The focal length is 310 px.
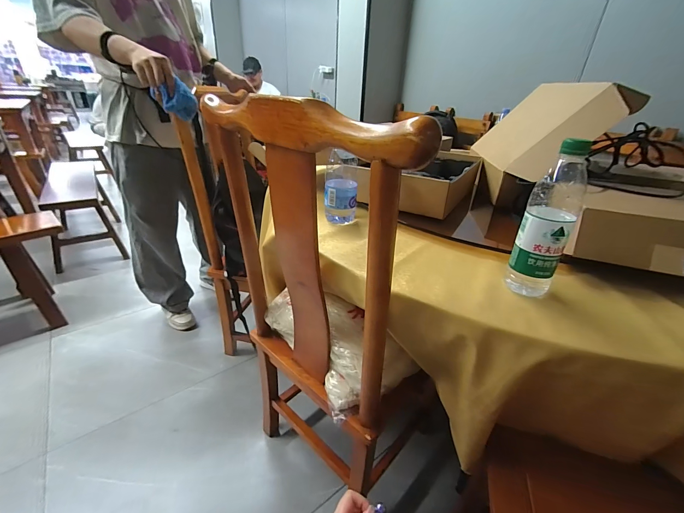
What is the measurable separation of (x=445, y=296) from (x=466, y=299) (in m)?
0.030

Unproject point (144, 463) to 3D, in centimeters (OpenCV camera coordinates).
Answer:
(-58.3, 61.2, 91.7)

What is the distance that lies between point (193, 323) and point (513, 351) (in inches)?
54.73

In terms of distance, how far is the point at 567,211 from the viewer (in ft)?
1.469

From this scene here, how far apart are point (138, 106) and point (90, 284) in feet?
3.954

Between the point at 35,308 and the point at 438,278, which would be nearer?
the point at 438,278

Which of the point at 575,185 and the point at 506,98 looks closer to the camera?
the point at 575,185

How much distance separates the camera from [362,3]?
1.897m

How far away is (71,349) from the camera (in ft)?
4.192

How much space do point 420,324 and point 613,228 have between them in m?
0.345

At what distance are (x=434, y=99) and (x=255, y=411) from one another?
7.480ft

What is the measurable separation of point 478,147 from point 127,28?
1133 mm

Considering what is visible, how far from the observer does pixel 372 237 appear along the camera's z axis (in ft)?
1.319

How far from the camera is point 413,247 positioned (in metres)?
0.609

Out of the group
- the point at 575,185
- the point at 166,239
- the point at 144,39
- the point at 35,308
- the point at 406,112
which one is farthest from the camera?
the point at 406,112

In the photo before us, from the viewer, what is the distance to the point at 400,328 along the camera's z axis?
0.514 metres

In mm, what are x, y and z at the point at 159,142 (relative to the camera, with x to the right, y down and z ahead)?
(-622, -389, 1061)

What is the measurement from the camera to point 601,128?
62.7 cm

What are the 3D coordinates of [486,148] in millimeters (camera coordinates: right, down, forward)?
(427, -318, 917)

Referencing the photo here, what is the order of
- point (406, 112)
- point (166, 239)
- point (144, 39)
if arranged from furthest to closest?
point (406, 112), point (166, 239), point (144, 39)

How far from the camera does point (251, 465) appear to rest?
0.935 metres

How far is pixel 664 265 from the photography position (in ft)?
1.594

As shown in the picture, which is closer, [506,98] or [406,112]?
[506,98]
